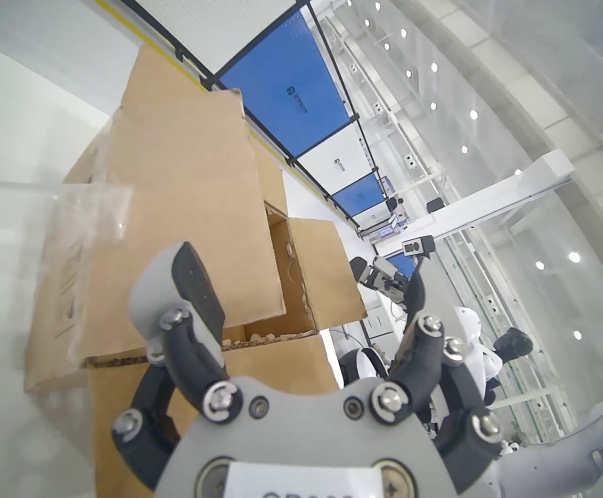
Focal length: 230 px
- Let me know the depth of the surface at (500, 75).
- approx. 147 inches
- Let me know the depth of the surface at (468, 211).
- approx. 188 inches
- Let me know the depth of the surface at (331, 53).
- approx. 85 inches
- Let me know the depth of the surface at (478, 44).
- approx. 154 inches
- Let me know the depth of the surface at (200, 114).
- approx. 9 inches
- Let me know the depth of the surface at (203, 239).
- approx. 7 inches
